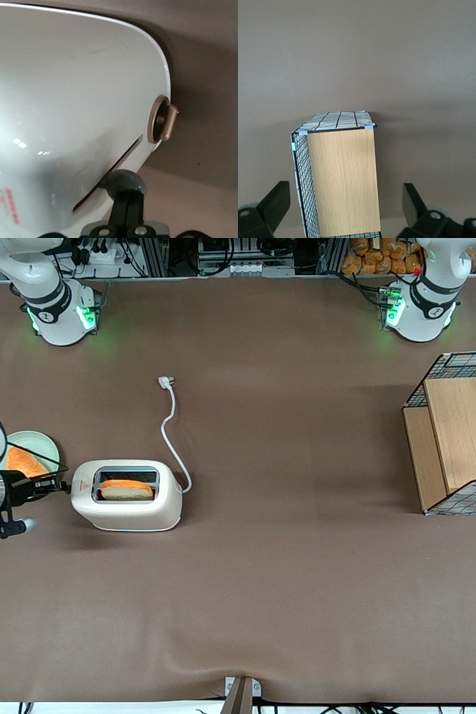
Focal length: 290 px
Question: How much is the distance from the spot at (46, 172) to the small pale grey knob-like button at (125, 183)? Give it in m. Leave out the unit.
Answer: 0.04

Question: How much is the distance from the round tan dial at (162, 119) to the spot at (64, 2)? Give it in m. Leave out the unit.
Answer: 0.15

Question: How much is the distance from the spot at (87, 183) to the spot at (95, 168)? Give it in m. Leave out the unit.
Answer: 0.01

